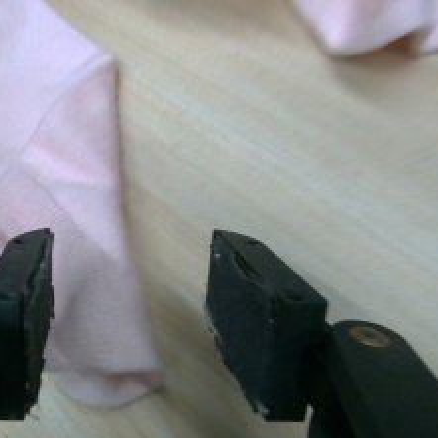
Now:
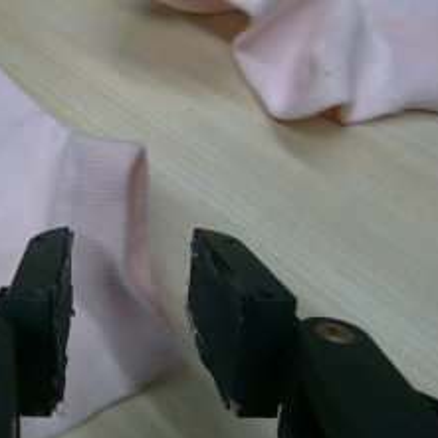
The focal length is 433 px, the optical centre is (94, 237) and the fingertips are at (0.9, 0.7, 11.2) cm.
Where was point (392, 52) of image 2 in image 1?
out of view
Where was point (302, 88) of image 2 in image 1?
[366, 17]
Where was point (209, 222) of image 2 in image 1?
[262, 176]
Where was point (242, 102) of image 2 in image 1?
[294, 40]
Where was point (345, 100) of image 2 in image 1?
[420, 25]
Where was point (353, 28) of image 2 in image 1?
out of view
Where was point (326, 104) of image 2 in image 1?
[395, 33]
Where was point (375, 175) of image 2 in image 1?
out of view
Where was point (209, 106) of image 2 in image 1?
[257, 47]
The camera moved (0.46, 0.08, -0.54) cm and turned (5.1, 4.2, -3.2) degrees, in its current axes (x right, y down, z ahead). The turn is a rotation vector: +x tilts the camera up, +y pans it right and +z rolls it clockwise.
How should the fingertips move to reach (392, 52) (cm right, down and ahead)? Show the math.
Match in image 1: out of view, so can't triangulate
Estimated depth ~ 15.1 cm
Right of the camera = (x - centre x) * depth / focal length = (392 - 94) * 15.1 / 433 = 10.4 cm
Down from the camera = (y - centre y) * depth / focal length = (52 - 237) * 15.1 / 433 = -6.5 cm
Offset = (right, down, depth) - fingertips = (10.4, -6.5, 15.1) - (0.9, 0.7, 11.2) = (9.5, -7.2, 3.9) cm
Is that point where the fingertips would close? no
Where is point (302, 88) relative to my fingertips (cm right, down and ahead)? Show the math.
Match in image 1: (366, 17)
Lens distortion: small
Corrected for the turn = (366, 17) rotated by (-5.1, -4.2, 3.2) degrees = (324, 85)
Shift in x = 324 - 302 = 22 px
Pixels from centre = 324 - 94 = 230 px
Depth = (focal length * move right - pixels from centre * move ahead) / shift = (433 * 0.46 - 230 * (-0.54)) / 22 = (199.18 - (-124.2)) / 22 = 323.38 / 22 = 14.7 cm
Right of the camera = (x - centre x) * depth / focal length = (302 - 94) * 14.7 / 433 = 7.1 cm
Down from the camera = (y - centre y) * depth / focal length = (88 - 237) * 14.7 / 433 = -5.1 cm
Offset = (right, down, depth) - fingertips = (7.1, -5.1, 14.7) - (0.9, 0.7, 11.2) = (6.2, -5.8, 3.5) cm
Is that point where the fingertips would close? no
